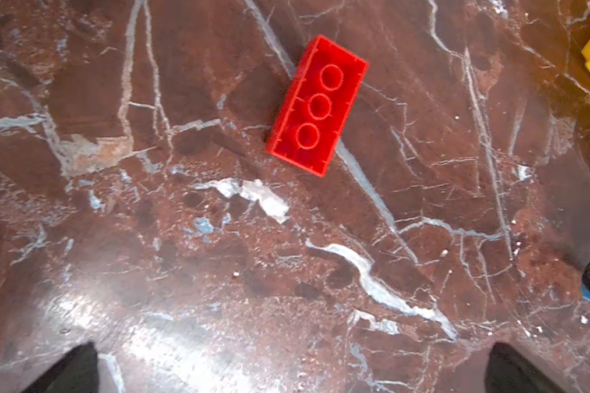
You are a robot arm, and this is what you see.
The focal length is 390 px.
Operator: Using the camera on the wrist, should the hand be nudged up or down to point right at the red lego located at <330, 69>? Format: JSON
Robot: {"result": "up"}
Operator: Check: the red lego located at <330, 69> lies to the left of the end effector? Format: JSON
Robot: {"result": false}
